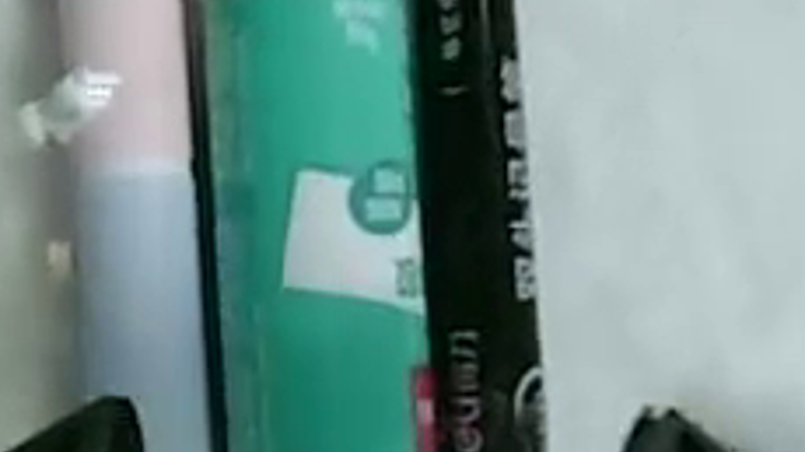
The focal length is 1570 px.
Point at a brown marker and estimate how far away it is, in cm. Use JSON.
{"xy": [481, 264], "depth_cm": 15.5}
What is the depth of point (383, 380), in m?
0.148
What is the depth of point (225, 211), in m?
0.153
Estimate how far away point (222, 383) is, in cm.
16.0
